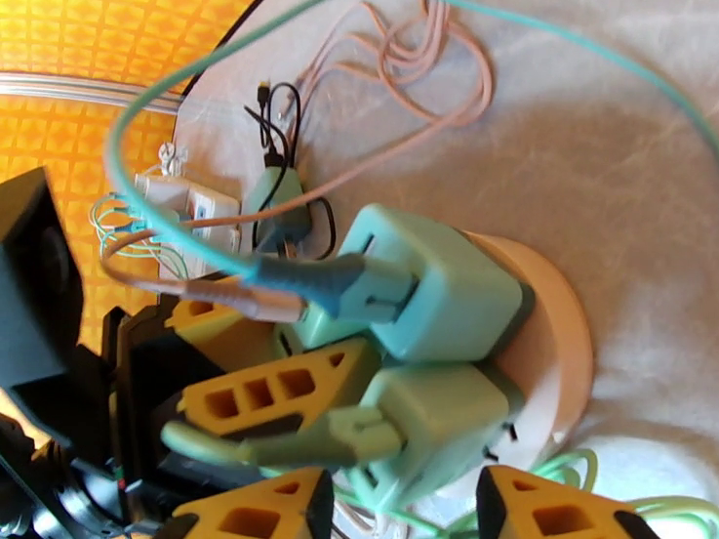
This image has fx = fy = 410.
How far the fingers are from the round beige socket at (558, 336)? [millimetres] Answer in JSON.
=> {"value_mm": 57}
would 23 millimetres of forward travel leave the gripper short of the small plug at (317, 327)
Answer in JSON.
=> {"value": true}
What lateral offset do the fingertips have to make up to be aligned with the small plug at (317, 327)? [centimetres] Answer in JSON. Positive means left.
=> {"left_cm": 2.8}
